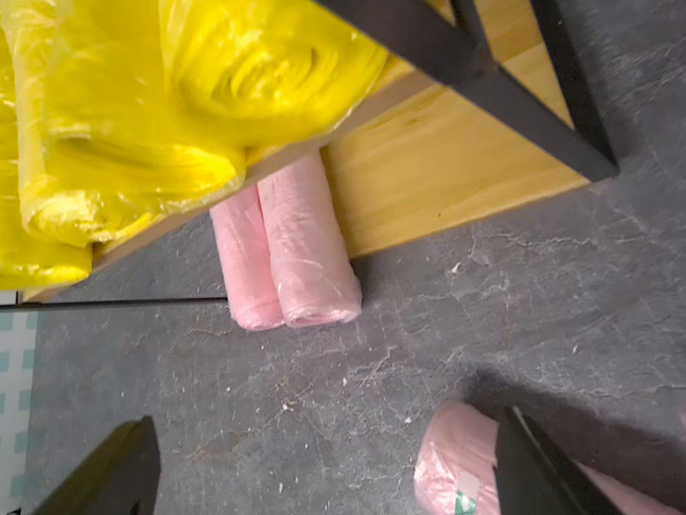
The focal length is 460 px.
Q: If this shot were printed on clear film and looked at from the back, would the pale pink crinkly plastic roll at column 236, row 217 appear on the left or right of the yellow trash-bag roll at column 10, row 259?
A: left
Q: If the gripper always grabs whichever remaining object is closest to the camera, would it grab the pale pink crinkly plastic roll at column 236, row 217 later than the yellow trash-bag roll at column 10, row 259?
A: yes
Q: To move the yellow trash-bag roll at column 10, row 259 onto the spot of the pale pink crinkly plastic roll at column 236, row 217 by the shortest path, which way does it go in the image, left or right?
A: right
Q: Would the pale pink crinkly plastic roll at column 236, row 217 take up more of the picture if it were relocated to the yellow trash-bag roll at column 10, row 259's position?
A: yes
